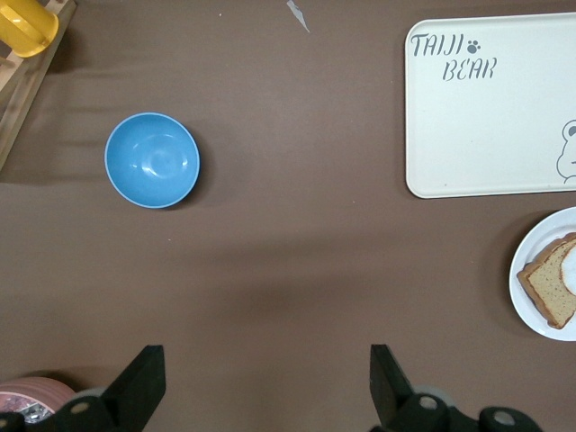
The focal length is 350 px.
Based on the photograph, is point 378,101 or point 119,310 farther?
point 119,310

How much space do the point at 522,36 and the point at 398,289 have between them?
43.2 centimetres

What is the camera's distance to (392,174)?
550 mm

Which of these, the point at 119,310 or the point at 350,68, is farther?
the point at 119,310

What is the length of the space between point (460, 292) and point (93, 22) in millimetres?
713

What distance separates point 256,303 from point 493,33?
558 mm

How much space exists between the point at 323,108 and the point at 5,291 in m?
0.593

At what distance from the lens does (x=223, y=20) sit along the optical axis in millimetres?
516

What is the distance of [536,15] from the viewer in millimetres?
518

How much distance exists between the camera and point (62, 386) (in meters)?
0.560

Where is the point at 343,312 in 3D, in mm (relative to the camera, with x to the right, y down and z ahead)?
(87, 154, 578)

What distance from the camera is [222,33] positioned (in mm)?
518

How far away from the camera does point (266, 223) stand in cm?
55.7

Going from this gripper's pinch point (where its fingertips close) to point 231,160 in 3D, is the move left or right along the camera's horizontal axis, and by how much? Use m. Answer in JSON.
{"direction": "left", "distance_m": 0.082}

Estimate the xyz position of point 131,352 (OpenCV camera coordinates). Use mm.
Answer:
(-268, 223, 583)

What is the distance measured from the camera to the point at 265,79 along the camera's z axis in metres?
0.528

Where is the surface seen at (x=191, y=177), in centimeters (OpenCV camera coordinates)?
(-14.9, -6.3, 52.2)

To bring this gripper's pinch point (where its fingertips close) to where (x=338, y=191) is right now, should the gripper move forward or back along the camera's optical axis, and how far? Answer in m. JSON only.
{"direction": "forward", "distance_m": 0.388}

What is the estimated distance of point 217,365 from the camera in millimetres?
588

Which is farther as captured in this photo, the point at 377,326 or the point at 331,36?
the point at 377,326

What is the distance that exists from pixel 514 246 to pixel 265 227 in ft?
1.341

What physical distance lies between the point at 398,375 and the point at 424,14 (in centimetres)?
56.3

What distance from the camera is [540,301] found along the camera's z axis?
547mm

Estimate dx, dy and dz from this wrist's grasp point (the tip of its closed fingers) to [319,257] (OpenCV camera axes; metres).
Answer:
(0.056, -0.001, 0.402)

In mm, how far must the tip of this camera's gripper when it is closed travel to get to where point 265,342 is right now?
444
